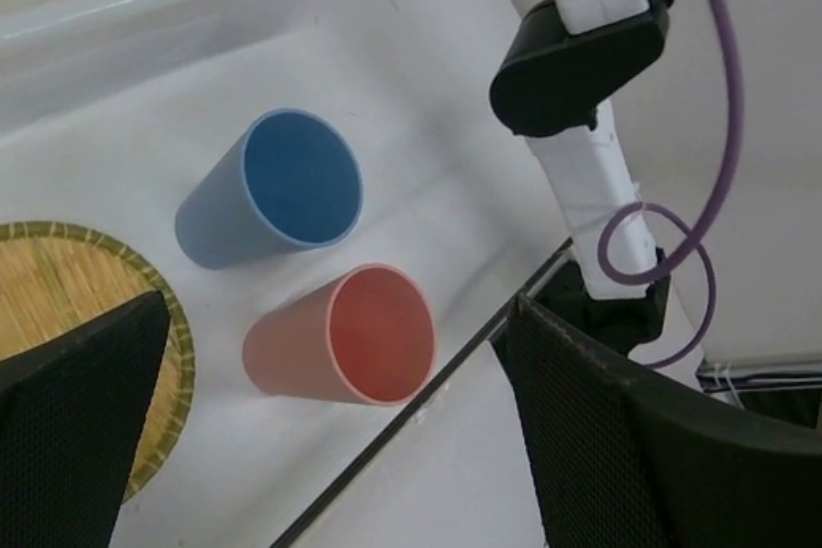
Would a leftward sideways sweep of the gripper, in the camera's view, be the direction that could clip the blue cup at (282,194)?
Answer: Yes.
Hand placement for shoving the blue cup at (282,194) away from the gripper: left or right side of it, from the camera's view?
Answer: Right.
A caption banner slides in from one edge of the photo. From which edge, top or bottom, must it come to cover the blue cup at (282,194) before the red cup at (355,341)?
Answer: Top.
